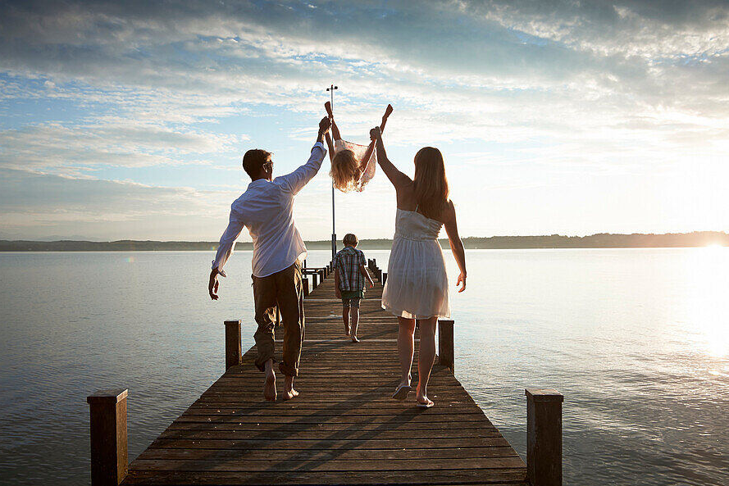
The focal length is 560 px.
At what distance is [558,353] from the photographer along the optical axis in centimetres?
1784

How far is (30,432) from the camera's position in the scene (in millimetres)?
10289

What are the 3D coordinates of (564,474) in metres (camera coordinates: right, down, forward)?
(2.80, 3.23, 7.88)

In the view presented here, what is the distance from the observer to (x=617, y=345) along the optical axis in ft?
64.1

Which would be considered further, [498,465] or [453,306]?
[453,306]

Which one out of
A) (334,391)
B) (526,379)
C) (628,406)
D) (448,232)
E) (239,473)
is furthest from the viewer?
(526,379)

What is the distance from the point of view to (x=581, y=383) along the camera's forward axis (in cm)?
1384

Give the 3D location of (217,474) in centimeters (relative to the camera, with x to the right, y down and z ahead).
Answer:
(-96, 152, 378)

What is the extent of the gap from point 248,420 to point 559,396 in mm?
2689

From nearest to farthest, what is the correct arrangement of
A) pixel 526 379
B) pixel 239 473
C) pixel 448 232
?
pixel 239 473 < pixel 448 232 < pixel 526 379

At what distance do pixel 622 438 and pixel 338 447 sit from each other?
7.26 meters

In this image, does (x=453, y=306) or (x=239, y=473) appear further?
(x=453, y=306)

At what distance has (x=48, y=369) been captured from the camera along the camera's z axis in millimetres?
15984

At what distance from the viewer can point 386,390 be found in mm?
6013

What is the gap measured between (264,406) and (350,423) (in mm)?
1002

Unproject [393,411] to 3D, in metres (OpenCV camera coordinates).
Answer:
(0.26, 1.53, 5.14)

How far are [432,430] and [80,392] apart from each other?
11.5 metres

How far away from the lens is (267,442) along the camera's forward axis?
4.35m

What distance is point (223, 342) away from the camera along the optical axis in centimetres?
1951

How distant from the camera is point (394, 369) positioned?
7.11 m

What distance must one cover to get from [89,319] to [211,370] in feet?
48.8

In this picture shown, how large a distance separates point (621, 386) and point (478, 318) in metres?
12.6
